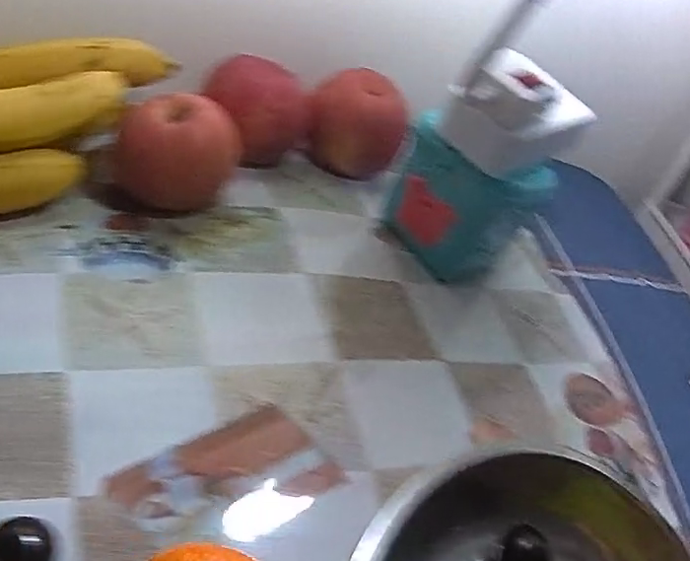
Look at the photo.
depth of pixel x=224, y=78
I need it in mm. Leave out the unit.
387
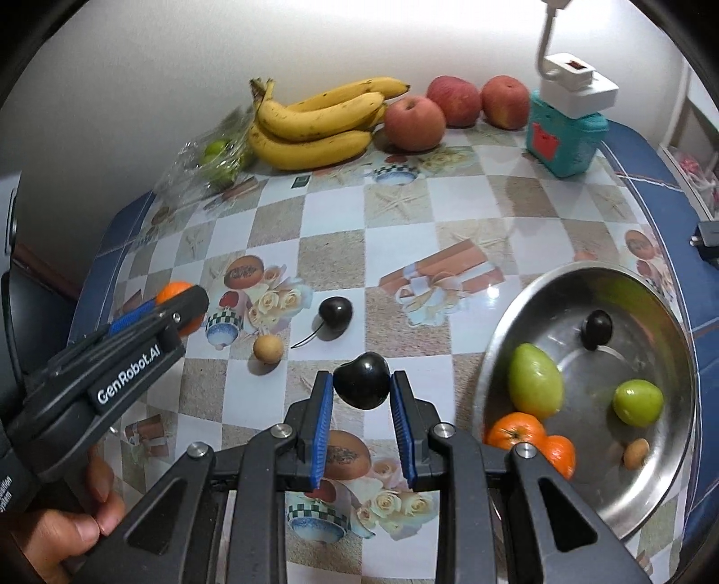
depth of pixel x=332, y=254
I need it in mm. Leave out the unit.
255
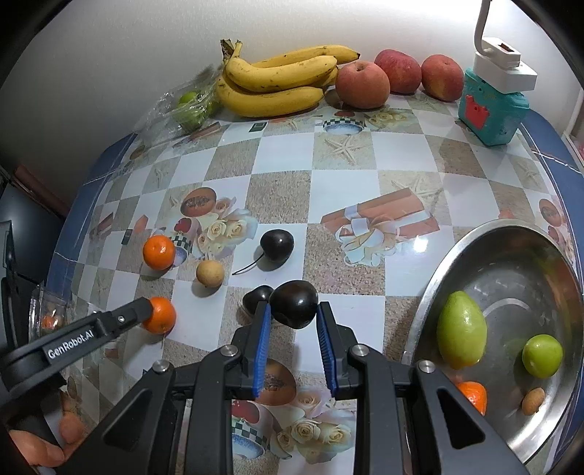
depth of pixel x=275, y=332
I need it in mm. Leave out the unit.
169
